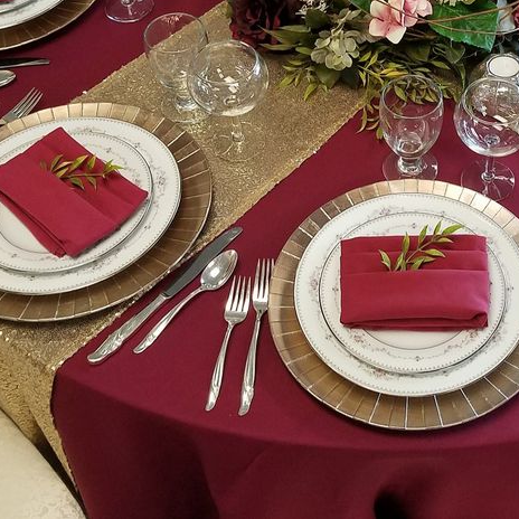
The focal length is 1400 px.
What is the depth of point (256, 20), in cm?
188.0
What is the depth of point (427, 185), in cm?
174.1
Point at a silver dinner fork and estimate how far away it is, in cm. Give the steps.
Location: (256, 327)
Opposite edges: (243, 414), (266, 258)
Apparent size = sqrt((266 - 243)**2 + (414 - 258)**2) = 158 px
True size ~ 18.4 cm
Distance = focal length * true size / apparent size = 1400 * 18.4 / 158 = 163.0 cm
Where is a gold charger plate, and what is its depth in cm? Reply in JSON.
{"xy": [413, 406], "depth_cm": 155.0}
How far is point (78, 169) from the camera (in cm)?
173.4
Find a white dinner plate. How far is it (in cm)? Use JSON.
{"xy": [408, 222], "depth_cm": 169.7}
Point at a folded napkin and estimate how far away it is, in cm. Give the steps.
Location: (415, 289)
Opposite edges: (341, 284), (489, 288)
Apparent size = sqrt((489 - 341)**2 + (288 - 284)**2) = 148 px
True size ~ 16.9 cm
Distance = focal length * true size / apparent size = 1400 * 16.9 / 148 = 159.9 cm
